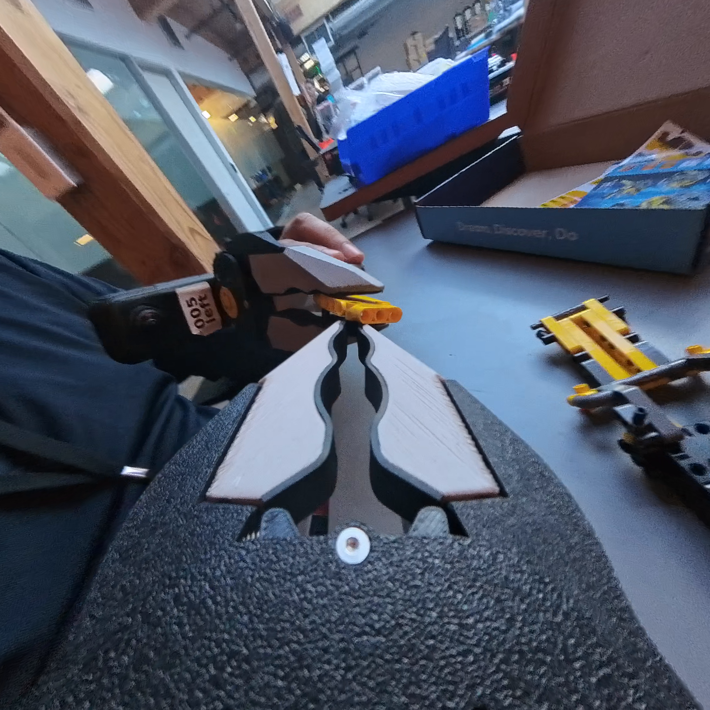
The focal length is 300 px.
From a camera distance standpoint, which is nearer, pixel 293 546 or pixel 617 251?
pixel 293 546

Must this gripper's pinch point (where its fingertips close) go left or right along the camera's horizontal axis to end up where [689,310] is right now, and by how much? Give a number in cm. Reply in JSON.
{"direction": "right", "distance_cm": 24.1}

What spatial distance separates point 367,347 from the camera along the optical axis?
120 mm

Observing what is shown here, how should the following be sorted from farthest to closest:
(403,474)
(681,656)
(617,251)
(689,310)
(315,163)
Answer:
(315,163) → (617,251) → (689,310) → (681,656) → (403,474)

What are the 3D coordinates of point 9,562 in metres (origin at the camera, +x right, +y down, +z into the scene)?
(-0.191, 0.115, 0.165)

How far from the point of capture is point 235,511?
0.060 m

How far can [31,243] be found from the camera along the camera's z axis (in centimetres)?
238.4

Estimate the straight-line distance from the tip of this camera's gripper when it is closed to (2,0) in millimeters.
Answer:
971

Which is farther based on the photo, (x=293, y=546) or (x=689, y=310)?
(x=689, y=310)

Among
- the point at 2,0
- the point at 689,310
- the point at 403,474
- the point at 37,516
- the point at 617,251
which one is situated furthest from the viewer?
the point at 2,0

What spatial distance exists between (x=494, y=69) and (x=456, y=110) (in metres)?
0.233

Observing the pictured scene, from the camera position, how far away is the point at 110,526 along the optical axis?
196 millimetres

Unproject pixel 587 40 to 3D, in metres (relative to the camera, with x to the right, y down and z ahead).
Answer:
(0.308, -0.417, 0.394)

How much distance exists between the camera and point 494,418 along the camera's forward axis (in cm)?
8.3

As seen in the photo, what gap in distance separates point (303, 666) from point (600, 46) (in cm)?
64.4

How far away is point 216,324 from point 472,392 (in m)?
0.218

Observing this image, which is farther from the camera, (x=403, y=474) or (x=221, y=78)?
(x=221, y=78)

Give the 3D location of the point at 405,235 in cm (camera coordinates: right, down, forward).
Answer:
(9.3, -22.3, 55.3)

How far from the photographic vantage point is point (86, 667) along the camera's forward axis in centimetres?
4.1

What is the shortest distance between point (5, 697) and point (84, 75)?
1.031m

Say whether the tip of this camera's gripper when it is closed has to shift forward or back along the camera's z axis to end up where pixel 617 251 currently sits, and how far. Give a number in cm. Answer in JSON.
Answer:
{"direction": "forward", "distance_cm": 10.8}

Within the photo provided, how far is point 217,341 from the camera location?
0.390 m

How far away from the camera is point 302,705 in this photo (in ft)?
0.119

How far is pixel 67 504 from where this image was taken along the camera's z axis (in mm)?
193

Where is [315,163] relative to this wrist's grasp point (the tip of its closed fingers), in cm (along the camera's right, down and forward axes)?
(-12.8, -61.7, 82.7)

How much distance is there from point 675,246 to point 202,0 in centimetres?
668.5

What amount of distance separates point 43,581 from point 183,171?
4692mm
